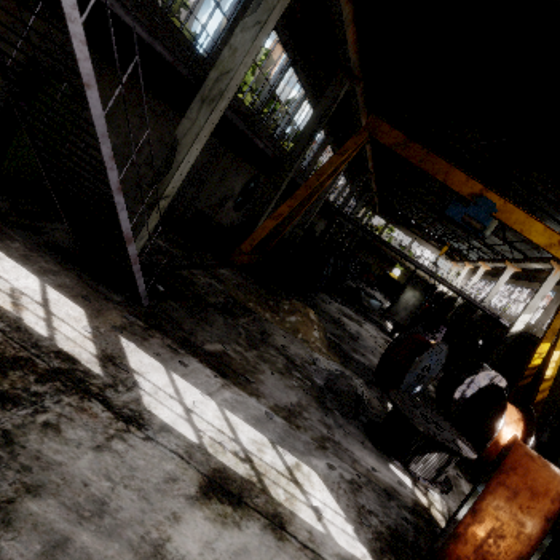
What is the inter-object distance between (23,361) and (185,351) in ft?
10.0

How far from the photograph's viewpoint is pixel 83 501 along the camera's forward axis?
4.32 meters

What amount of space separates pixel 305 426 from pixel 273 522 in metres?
3.01

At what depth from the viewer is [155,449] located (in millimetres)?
5557

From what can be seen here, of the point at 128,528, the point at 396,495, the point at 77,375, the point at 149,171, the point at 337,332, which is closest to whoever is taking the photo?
the point at 128,528

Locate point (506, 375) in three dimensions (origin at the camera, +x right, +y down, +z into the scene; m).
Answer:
(14.44, 6.10, 30.96)

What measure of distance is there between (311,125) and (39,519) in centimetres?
1634

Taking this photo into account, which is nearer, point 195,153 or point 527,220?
point 195,153

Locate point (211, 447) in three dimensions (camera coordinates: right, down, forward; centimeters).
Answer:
(-81, 204, 621)

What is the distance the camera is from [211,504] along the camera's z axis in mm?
5188

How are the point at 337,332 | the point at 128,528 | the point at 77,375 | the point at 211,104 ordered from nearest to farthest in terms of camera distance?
1. the point at 128,528
2. the point at 77,375
3. the point at 211,104
4. the point at 337,332

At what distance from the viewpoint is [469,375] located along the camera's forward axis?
14.9 meters

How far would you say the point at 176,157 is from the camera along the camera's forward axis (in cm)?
1088

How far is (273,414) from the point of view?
8192mm

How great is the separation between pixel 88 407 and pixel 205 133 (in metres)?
6.94

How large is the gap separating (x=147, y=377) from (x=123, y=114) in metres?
8.88

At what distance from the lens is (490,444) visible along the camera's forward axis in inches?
429

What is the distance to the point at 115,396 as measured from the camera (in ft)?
20.0

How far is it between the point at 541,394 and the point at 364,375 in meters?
6.40

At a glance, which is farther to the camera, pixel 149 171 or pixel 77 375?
pixel 149 171

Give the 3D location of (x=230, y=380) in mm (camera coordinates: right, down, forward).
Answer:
(-783, 1671, 8463)

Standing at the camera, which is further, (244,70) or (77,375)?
(244,70)

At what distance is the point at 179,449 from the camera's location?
5804 millimetres
